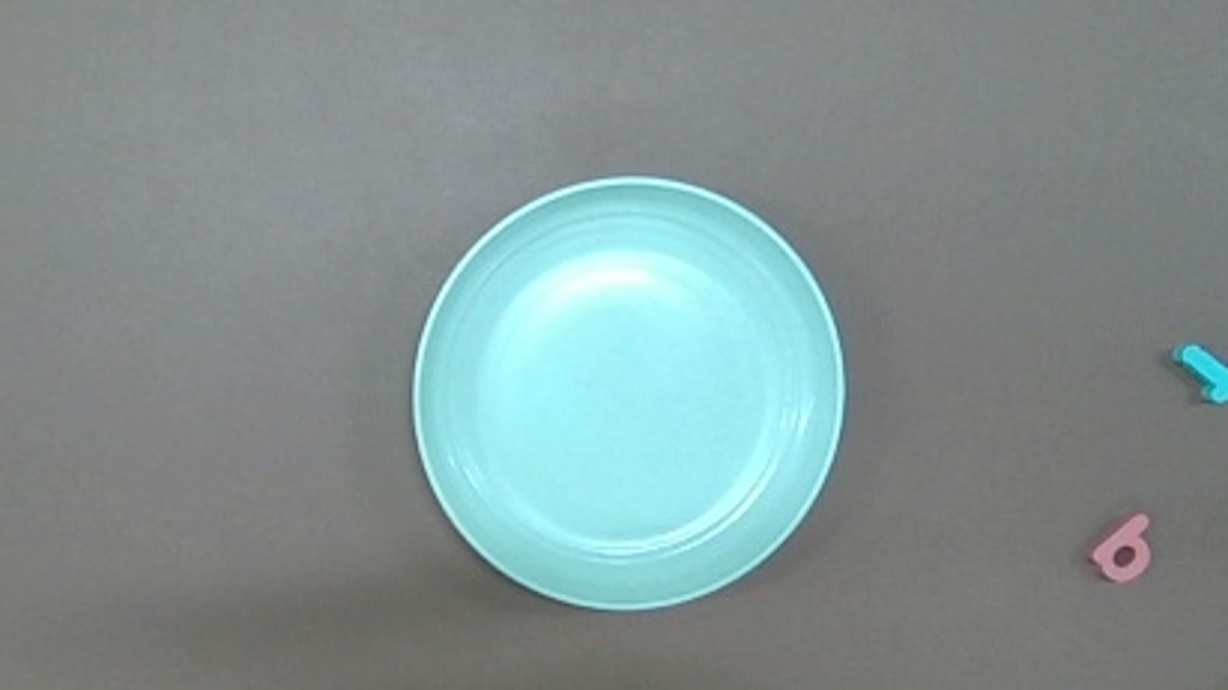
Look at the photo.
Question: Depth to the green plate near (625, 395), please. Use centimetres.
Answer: The depth is 54.5 cm.

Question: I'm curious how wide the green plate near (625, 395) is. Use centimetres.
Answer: 19.7 cm, roughly.

